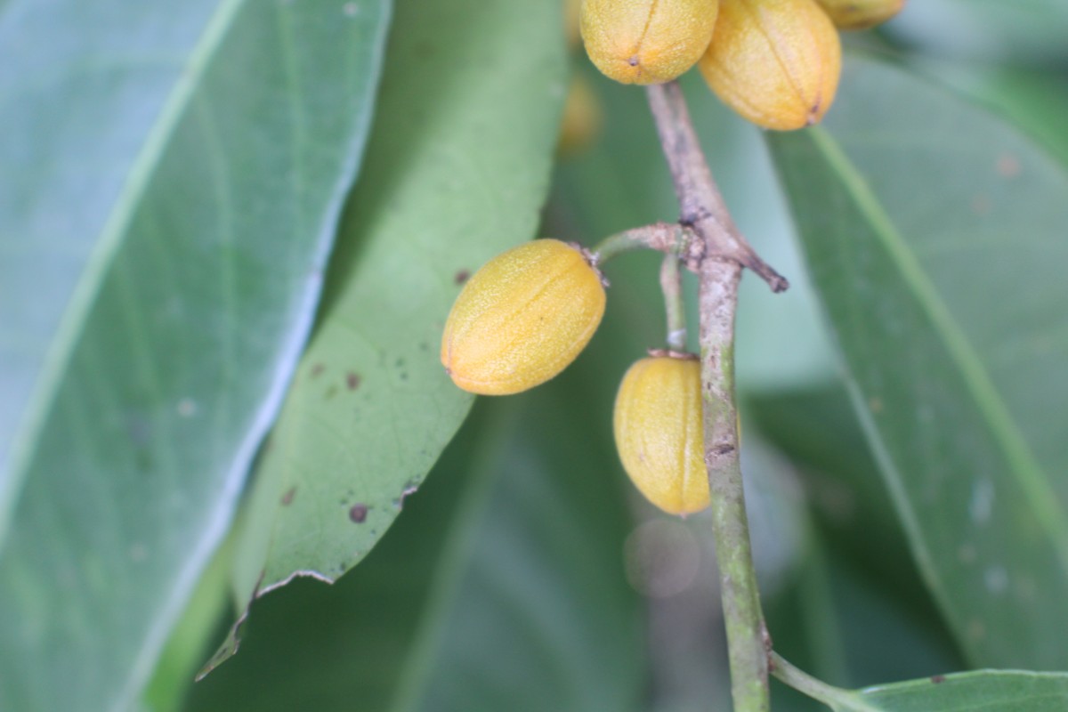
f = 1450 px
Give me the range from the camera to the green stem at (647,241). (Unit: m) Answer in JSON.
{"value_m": 0.162}

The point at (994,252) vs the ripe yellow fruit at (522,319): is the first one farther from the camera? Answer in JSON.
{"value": true}

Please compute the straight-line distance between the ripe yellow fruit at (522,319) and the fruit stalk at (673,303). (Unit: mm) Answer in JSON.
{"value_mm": 21}

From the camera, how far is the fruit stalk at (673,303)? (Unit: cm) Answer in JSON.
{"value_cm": 16.7}

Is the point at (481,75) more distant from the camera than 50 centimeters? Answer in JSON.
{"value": false}

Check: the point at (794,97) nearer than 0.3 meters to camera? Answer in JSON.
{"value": true}

